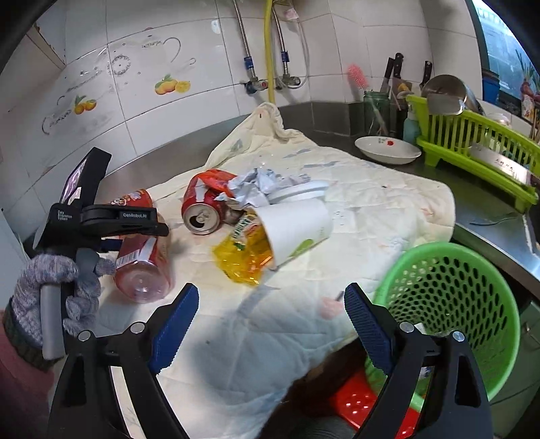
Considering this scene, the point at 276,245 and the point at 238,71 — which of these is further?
the point at 238,71

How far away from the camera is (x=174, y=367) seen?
6.13 inches

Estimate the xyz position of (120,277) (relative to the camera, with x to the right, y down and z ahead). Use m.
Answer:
(-0.168, 0.054, 0.187)

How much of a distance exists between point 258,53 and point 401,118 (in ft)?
1.701

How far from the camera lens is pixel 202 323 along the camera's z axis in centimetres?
19.5

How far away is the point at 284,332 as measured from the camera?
177mm

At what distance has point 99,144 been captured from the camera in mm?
357

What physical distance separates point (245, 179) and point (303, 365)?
0.802 feet

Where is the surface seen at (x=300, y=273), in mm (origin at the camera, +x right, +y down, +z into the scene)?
(35, 48, 227)

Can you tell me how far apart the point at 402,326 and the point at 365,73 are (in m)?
0.879

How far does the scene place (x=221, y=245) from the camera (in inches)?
8.66

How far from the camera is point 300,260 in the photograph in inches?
9.49

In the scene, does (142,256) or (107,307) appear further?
(107,307)

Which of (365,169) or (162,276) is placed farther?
(365,169)

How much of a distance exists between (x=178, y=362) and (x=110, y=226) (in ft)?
0.487

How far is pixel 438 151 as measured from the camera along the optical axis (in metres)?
0.351

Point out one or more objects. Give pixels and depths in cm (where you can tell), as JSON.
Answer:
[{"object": "squashed yellow bottle", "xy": [243, 256], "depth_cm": 22.2}, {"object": "green dish rack", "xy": [479, 141]}, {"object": "red basket", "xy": [357, 402]}, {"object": "green basket", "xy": [448, 294]}, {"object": "white dish", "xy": [388, 150], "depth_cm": 48.2}, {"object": "white paper cup", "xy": [296, 227], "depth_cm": 21.7}]

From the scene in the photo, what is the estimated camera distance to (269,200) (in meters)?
0.256
